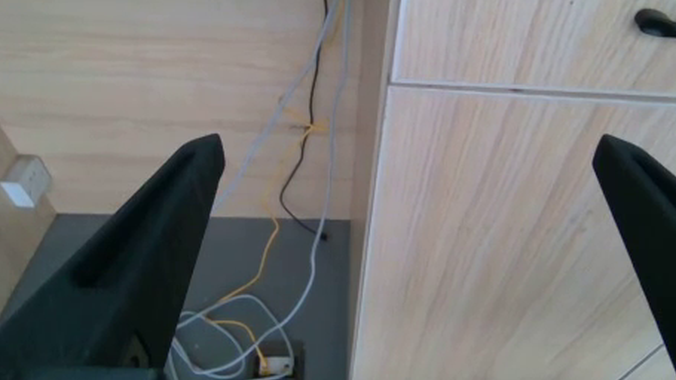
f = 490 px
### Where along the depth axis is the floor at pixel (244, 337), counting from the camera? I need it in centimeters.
105.4 centimeters

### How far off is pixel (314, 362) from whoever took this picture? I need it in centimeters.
102.4 centimeters

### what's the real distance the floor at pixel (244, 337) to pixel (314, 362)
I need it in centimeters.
15.4 centimeters

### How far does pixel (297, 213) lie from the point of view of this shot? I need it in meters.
1.204 meters

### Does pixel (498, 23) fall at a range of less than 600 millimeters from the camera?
Yes

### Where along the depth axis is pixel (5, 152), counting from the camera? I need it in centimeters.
105.5 centimeters

